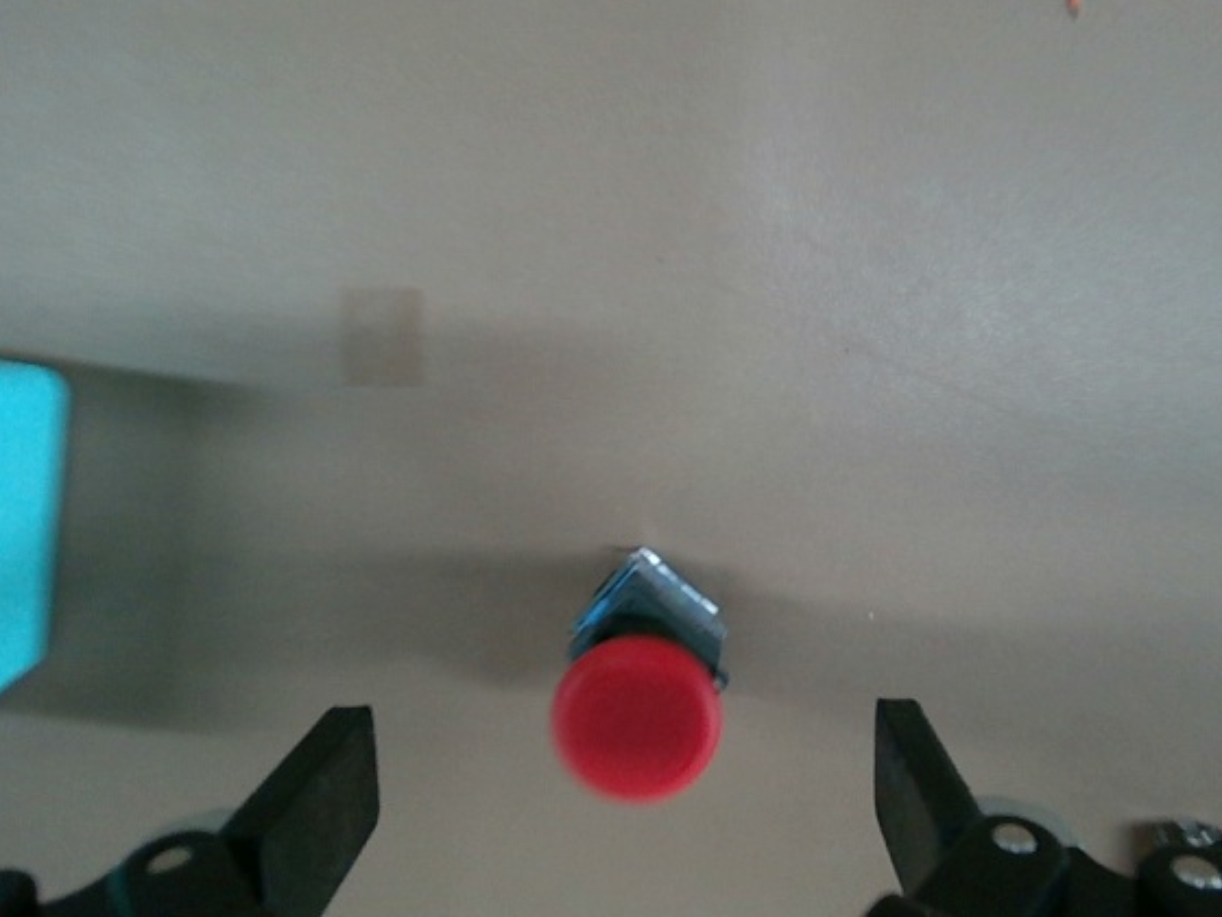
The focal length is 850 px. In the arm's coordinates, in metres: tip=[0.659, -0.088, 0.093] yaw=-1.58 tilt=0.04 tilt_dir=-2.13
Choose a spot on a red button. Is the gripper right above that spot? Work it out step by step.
Red button: pixel (638, 712)
Going straight down, the gripper lands at: (633, 667)
Error right in the picture: about 0.001 m
Error up in the picture: about -0.010 m
Picture right, in the arm's axes = (cos(yaw), sin(yaw)) = (cos(-1.58), sin(-1.58)) = (-0.009, -1.000)
Picture up, in the arm's axes = (-sin(yaw), cos(yaw)) = (1.000, -0.009)
Move = error right * picture right + error up * picture up = 0.001 * (-0.009, -1.000) + (-0.010) * (1.000, -0.009) = (-0.010, -0.001) m
Goal = tip + move = (0.659, -0.088) + (-0.010, -0.001) = (0.649, -0.089) m
Distance to move = sqrt((-0.010)^2 + (-0.001)^2) = 0.010 m
Lined up (within 0.02 m)? 0.010 < 0.02, so yes
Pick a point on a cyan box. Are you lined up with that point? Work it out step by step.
Cyan box: pixel (16, 518)
Going straight down, the gripper lands at: (633, 667)
Error right in the picture: about -0.170 m
Error up in the picture: about 0.025 m
Picture right, in the arm's axes = (cos(yaw), sin(yaw)) = (cos(-1.58), sin(-1.58)) = (-0.009, -1.000)
Picture up, in the arm's axes = (-sin(yaw), cos(yaw)) = (1.000, -0.009)
Move = error right * picture right + error up * picture up = -0.170 * (-0.009, -1.000) + 0.025 * (1.000, -0.009) = (0.027, 0.170) m
Goal = tip + move = (0.659, -0.088) + (0.027, 0.170) = (0.686, 0.082) m
Distance to move = sqrt(0.027^2 + 0.170^2) = 0.172 m
Lined up (within 0.02 m)? 0.172 >= 0.02, so no
